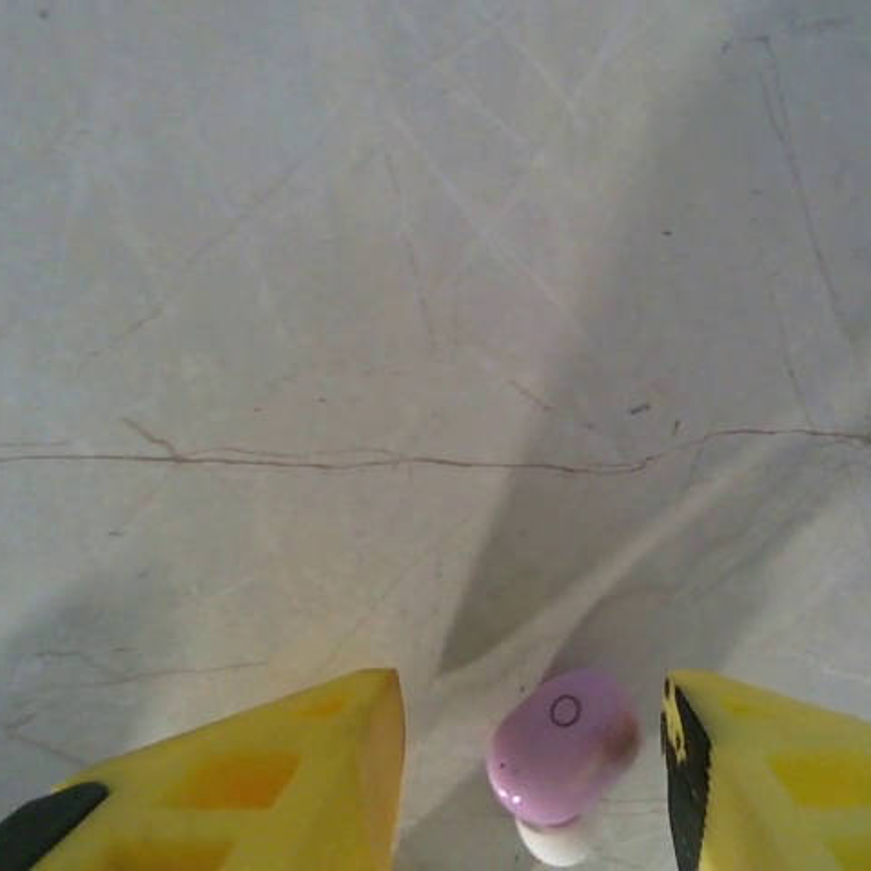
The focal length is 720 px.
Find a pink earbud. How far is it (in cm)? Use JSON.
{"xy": [563, 744], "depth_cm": 9.0}
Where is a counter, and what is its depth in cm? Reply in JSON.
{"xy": [494, 271], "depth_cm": 9.1}
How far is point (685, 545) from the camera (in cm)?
10.3
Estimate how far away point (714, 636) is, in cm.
10.7
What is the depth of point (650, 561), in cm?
10.3
